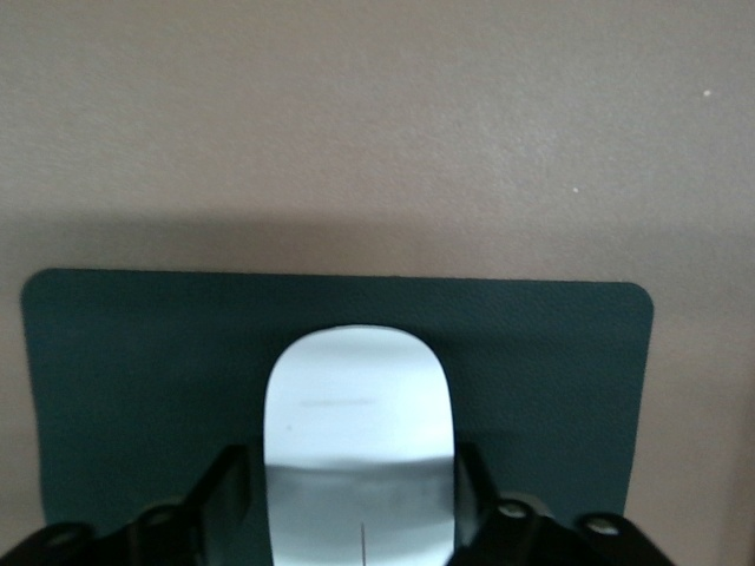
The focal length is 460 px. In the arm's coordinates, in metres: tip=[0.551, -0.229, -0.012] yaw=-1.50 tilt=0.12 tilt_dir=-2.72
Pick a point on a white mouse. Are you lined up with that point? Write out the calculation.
White mouse: pixel (360, 425)
Where the gripper would land: (352, 460)
Error right in the image: about 0.004 m
Error up in the image: about 0.025 m
Image right, in the arm's axes = (cos(yaw), sin(yaw)) = (cos(-1.50), sin(-1.50)) = (0.071, -0.997)
Image up, in the arm's axes = (-sin(yaw), cos(yaw)) = (0.997, 0.071)
Move = error right * image right + error up * image up = 0.004 * (0.071, -0.997) + 0.025 * (0.997, 0.071) = (0.025, -0.002) m
New position = tip + move = (0.551, -0.229) + (0.025, -0.002) = (0.576, -0.231) m
Length of the move = sqrt(0.025^2 + (-0.002)^2) = 0.025 m
Lined up (within 0.02 m)? 0.025 >= 0.02, so no
